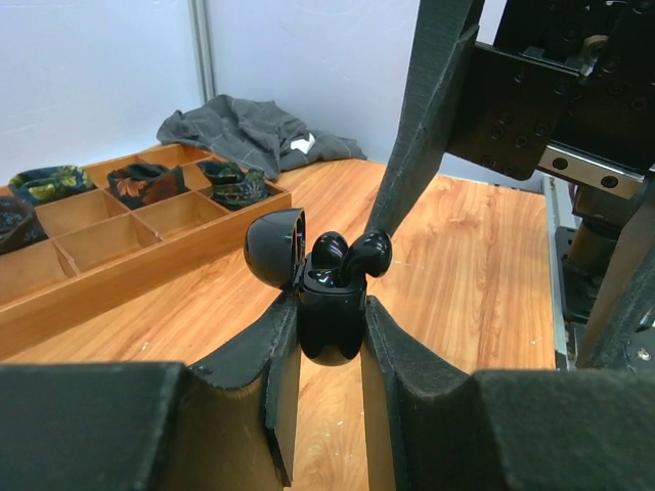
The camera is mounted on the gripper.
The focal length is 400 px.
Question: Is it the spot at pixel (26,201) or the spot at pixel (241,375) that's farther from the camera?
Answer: The spot at pixel (26,201)

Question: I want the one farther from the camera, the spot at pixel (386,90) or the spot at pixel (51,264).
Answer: The spot at pixel (386,90)

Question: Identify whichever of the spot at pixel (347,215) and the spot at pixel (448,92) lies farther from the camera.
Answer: The spot at pixel (347,215)

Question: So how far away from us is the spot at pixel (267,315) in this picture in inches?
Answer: 4.5 in

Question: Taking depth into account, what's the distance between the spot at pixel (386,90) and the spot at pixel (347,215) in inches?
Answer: 12.7 in

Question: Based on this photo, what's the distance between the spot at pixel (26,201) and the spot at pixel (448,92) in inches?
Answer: 18.1 in

